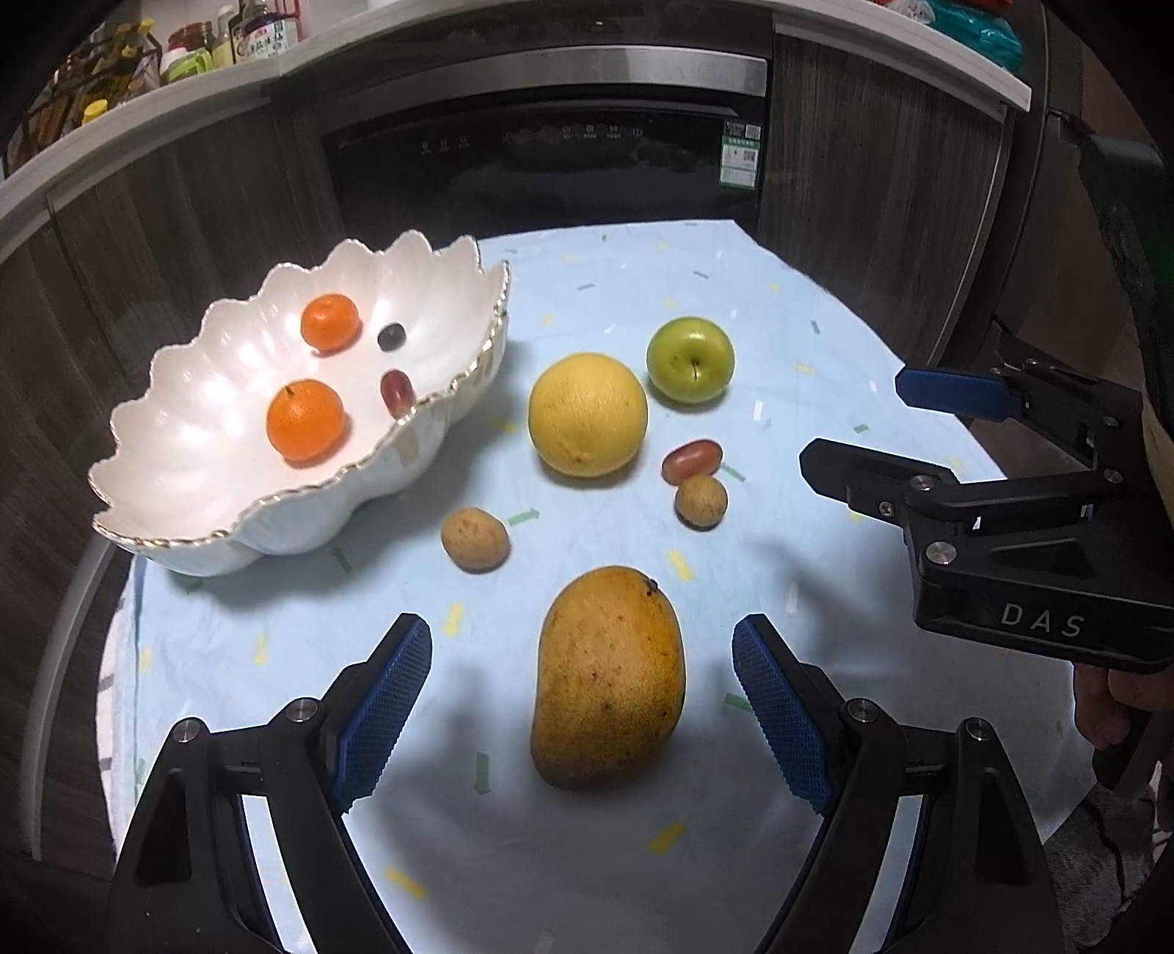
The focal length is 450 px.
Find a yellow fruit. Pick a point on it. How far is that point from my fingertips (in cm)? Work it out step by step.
Where the fingertips would meet: pixel (580, 617), depth ≈ 13.1 cm
Yellow fruit: pixel (588, 405), depth ≈ 18.2 cm
Forward = object depth − fingertip depth = 18.2 − 13.1 = 5.1 cm
Right of the fingertips ≈ 0.3 cm
Down from the fingertips ≈ -7.3 cm
Straight-line distance = √(forward² + right² + down²) = √(5.1² + 0.3² + (-7.3)²) = 8.9 cm
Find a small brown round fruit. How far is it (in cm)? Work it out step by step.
Position in the image: (703, 501)
Opposite edges: (689, 524), (713, 477)
Size in the image = √((713 − 689)² + (524 − 477)²) = 53 px
Physical size ≈ 2.3 cm
Depth = focal length × physical size ÷ size in the image = 450 × 2.3 ÷ 53 = 19.5 cm
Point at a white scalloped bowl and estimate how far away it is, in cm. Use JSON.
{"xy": [197, 492], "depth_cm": 20.4}
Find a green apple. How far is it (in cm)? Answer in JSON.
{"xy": [690, 352], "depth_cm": 21.6}
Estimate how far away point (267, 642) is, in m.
0.161
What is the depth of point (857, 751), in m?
0.061
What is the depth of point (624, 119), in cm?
37.4
